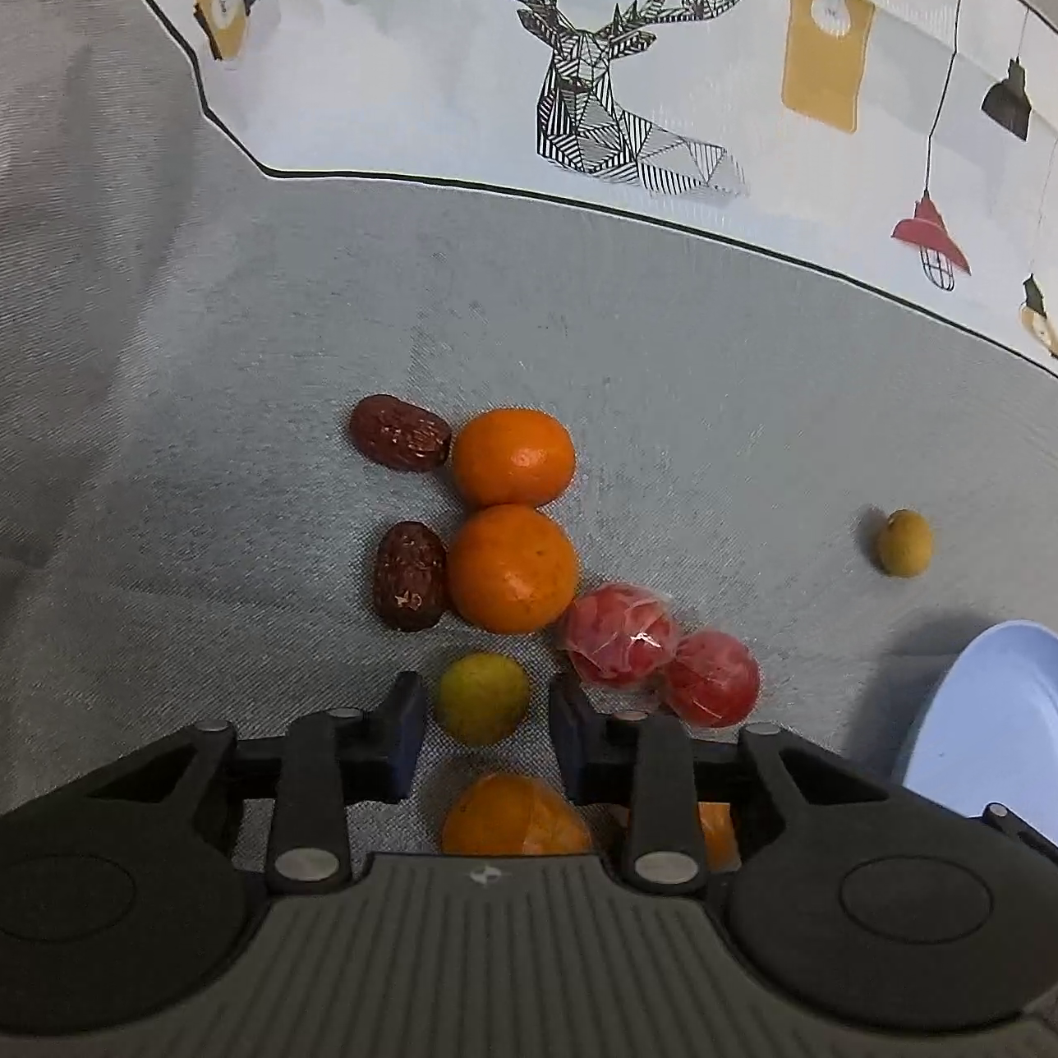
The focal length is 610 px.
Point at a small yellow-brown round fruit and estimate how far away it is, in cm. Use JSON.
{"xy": [483, 692], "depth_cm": 16.3}
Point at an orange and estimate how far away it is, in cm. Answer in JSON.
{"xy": [510, 566], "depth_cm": 16.8}
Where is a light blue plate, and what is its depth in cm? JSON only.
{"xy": [971, 763], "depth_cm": 19.0}
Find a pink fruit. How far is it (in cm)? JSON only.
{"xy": [711, 678], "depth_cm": 17.0}
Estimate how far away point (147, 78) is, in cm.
15.1
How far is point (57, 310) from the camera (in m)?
0.153
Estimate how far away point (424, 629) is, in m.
0.180
